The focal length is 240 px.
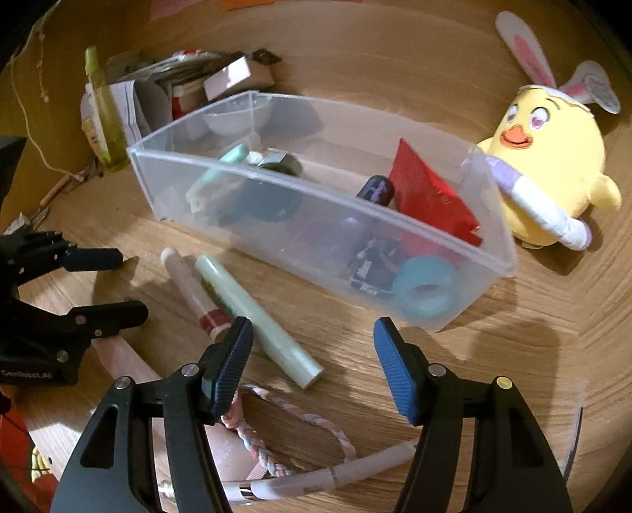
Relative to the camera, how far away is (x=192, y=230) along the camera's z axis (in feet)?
0.62

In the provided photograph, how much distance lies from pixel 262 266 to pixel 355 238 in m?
0.08

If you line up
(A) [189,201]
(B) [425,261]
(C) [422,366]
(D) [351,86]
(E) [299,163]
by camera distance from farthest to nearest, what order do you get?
(D) [351,86], (E) [299,163], (A) [189,201], (B) [425,261], (C) [422,366]

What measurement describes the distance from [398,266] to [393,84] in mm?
276

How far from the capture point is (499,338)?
13.1cm

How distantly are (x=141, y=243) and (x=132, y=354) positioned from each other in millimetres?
110

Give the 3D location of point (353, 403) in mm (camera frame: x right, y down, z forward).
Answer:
(22, 74, 111)

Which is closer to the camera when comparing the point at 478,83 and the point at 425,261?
the point at 425,261

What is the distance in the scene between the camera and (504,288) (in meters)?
0.16

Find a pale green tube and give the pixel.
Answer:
[257,320]

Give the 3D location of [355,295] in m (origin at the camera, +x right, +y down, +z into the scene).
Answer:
(0.027, 0.021, 0.147)

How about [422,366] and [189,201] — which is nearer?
[422,366]

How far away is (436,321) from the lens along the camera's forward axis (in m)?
0.13

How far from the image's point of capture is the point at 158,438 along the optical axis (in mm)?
86

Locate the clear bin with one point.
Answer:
(494, 253)

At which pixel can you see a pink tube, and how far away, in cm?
(194, 294), 13.5 cm

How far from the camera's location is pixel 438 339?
13.4cm

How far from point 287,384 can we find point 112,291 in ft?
0.51

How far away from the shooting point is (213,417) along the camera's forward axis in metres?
0.06

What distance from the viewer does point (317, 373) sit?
108mm
